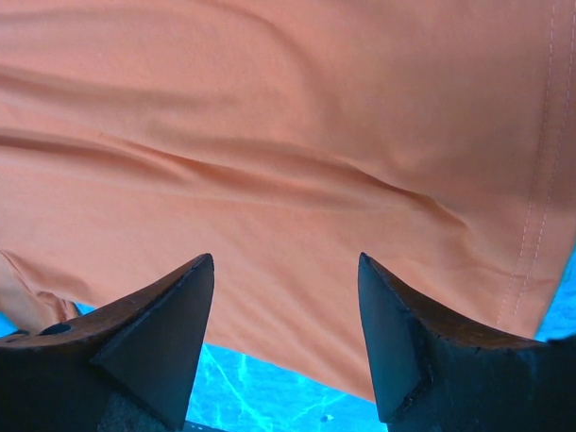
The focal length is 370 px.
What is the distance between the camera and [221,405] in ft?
1.223

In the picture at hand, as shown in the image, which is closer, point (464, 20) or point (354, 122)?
point (464, 20)

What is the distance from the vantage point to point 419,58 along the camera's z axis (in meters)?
0.140

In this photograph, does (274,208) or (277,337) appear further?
(277,337)

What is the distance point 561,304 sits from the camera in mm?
172

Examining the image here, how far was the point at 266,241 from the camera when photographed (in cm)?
22.4

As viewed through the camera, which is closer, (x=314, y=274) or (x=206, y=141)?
(x=206, y=141)

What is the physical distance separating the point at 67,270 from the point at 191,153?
21.3 centimetres

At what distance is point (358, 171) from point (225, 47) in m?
0.083

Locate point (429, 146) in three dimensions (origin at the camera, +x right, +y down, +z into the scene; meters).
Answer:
(0.060, -0.030, 0.156)

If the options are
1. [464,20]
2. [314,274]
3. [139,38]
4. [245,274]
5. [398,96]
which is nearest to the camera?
[464,20]

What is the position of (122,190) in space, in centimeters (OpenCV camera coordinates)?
(-11.0, -1.7, 24.8)

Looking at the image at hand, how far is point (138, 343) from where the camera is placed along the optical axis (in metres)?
0.081

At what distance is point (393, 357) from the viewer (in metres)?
0.091

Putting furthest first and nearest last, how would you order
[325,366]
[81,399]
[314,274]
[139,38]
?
[325,366] → [314,274] → [139,38] → [81,399]

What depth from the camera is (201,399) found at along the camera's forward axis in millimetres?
384

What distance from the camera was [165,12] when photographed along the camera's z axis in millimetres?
169

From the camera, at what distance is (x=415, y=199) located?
172 mm

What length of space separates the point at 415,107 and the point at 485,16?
0.125 feet

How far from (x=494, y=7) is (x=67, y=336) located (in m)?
0.155

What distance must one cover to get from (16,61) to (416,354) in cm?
26.5

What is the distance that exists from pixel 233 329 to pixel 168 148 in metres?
0.150

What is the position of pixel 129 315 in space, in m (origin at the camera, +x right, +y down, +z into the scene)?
(-0.036, 0.023, 0.086)
